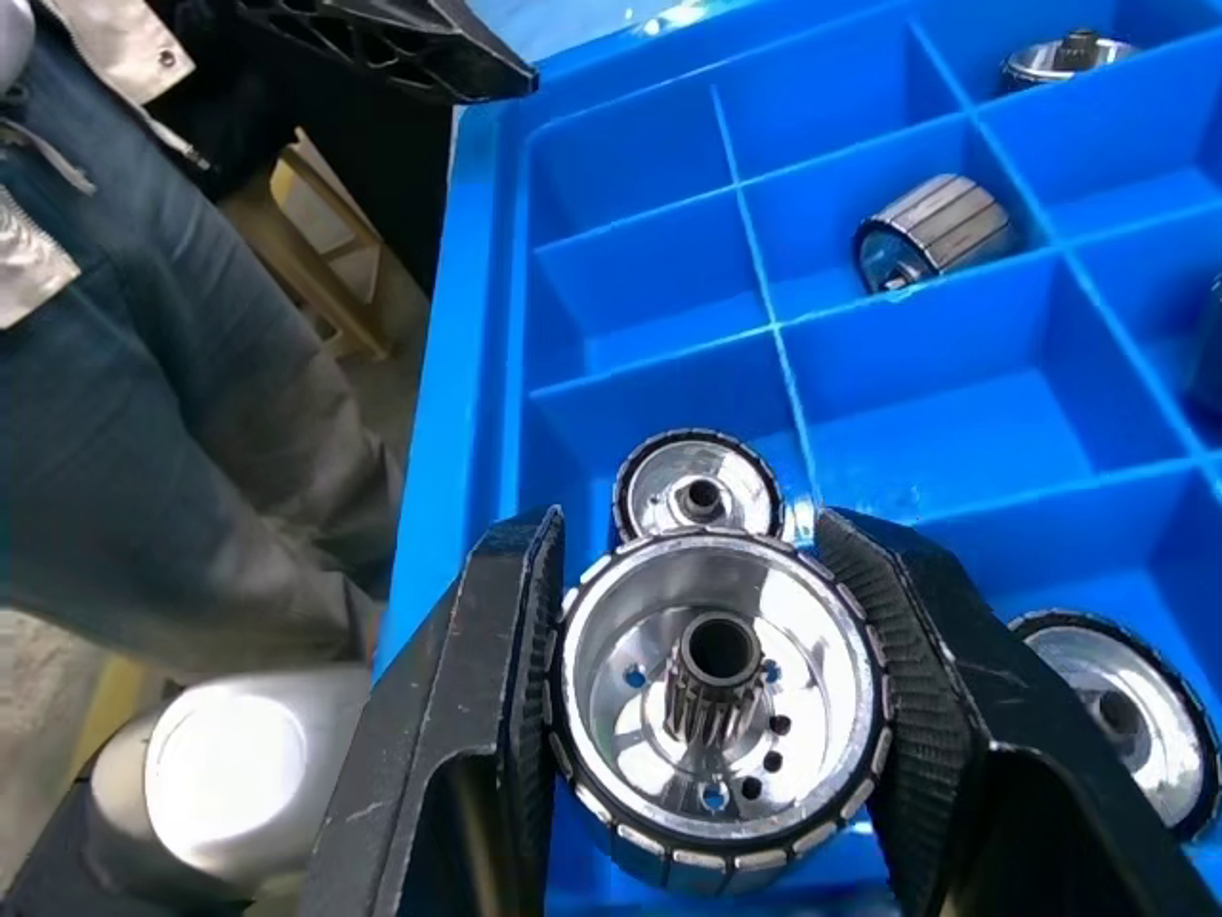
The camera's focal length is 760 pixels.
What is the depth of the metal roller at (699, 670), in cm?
7.5
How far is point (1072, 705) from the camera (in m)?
0.062
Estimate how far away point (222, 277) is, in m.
0.601
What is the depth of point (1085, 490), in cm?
12.1
